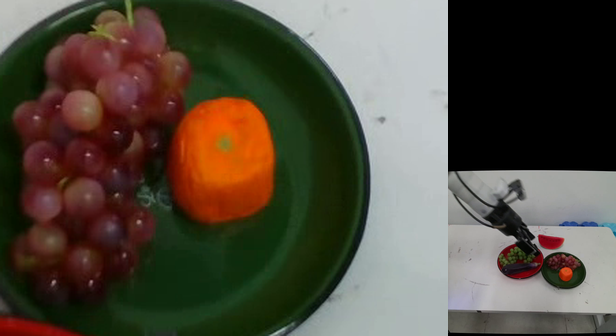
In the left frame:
Operator: Is the breadth of the orange near (223, 159) smaller than 2.8 centimeters?
A. No B. Yes
Robot: A
Operator: The orange near (223, 159) is how far from the camera?
A. 43 centimeters B. 20 centimeters C. 92 centimeters
Robot: A
Operator: Estimate the camera's range to the green plate near (316, 264).
A. 81 centimeters B. 45 centimeters
Robot: B
Operator: How far does the red grapes near (86, 148) lie from the point of view of this shot?
A. 59 centimeters B. 41 centimeters
Robot: B
